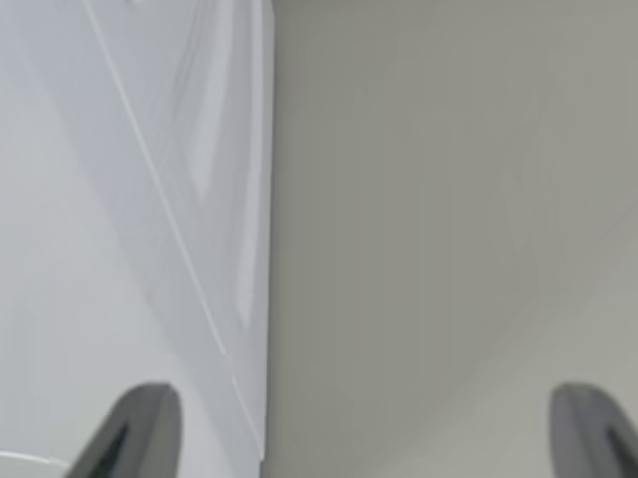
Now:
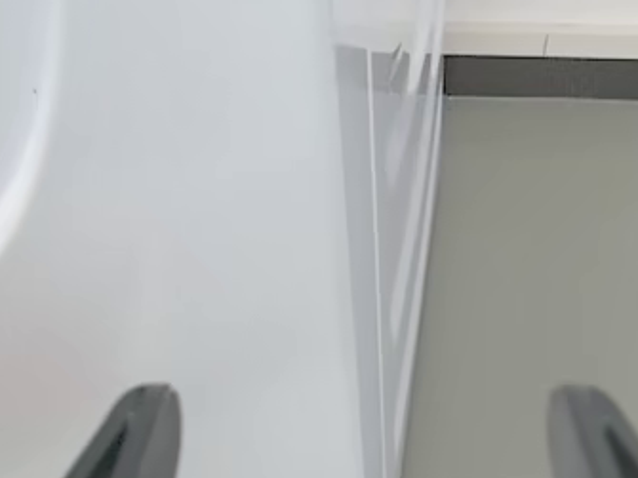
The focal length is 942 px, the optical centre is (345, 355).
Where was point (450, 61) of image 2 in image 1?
out of view
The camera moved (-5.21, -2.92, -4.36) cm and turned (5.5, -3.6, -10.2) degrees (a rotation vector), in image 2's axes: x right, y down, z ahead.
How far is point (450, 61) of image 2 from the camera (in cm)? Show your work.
In image 1: out of view, so can't triangulate
Depth by eye ≈ 91.6 cm
